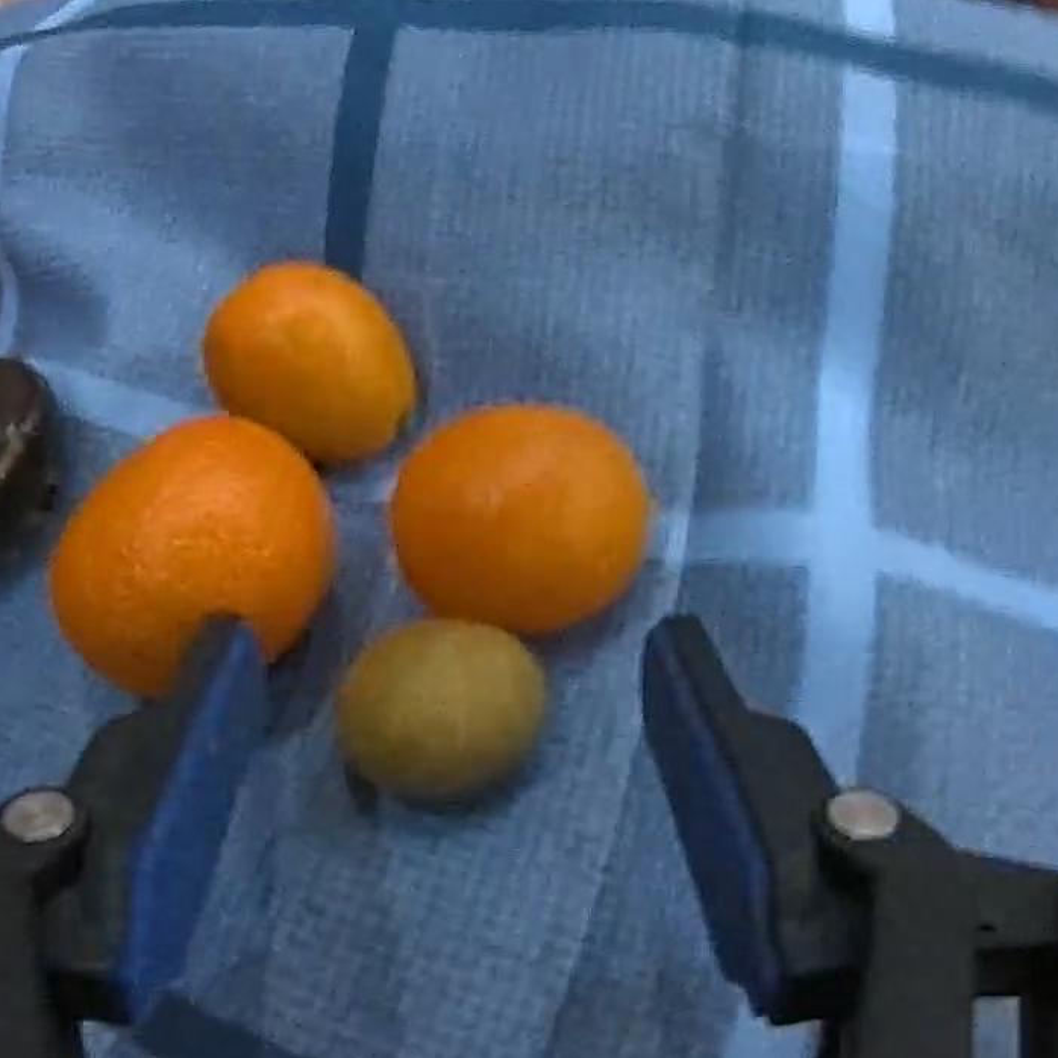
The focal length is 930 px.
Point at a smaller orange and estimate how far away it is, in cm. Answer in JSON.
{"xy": [306, 356], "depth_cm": 16.2}
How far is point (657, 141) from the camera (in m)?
0.170
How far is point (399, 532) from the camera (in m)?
0.141
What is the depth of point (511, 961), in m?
0.111
